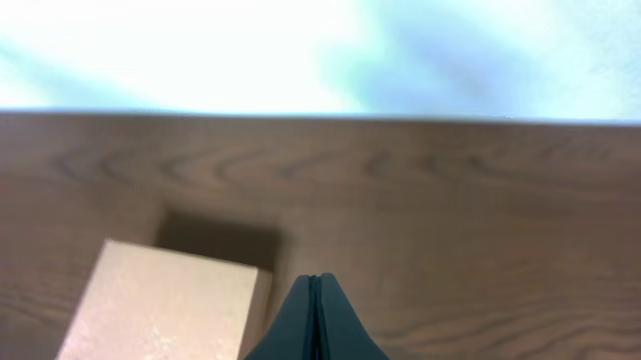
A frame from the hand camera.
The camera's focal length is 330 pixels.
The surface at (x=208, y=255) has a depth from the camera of 48.6 centimetres.
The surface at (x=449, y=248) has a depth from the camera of 46.7 centimetres.
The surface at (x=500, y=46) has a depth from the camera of 37.8 centimetres.
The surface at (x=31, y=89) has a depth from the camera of 53.8 centimetres.
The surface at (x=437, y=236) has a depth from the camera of 47.5 centimetres.
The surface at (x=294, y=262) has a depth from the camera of 47.5 centimetres.
